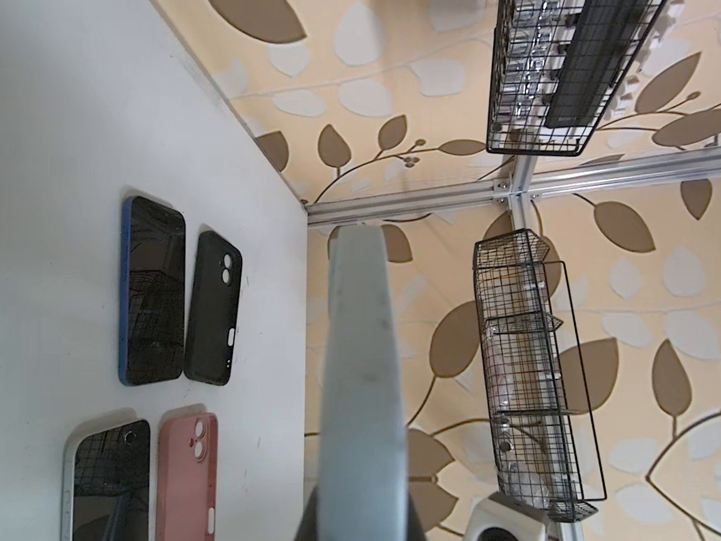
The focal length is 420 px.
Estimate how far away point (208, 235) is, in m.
0.456
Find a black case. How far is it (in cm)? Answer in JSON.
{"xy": [214, 293], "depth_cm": 46.4}
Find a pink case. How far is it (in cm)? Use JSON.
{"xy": [184, 531], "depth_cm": 38.1}
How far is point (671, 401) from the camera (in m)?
0.657
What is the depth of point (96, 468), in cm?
29.4
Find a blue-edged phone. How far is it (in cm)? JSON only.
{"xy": [151, 223], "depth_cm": 37.1}
